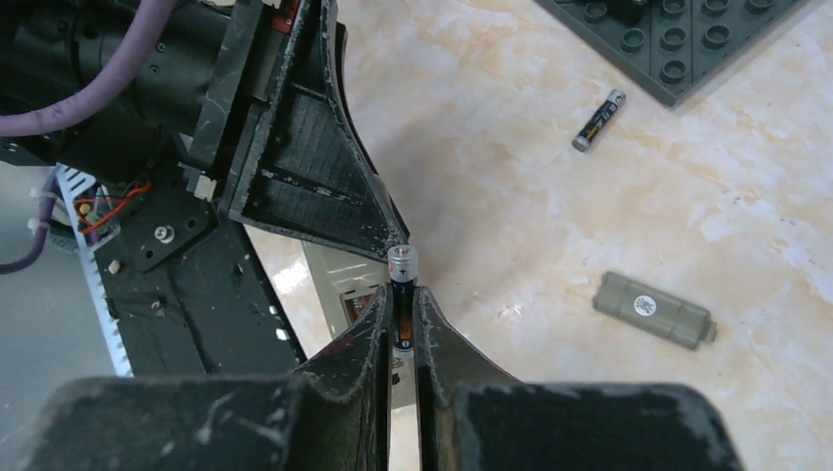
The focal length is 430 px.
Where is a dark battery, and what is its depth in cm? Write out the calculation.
Pixel: (608, 108)
Edge pixels: (576, 149), (622, 92)
Size in pixels = sqrt((622 - 576)^2 + (149 - 92)^2) = 73 px
Real size: about 4.4 cm
Distance = focal length * real size / size in pixels = 430 * 4.4 / 73 = 25.9 cm
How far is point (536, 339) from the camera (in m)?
0.244
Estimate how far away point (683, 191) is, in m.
0.243
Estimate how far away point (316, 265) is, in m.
0.216
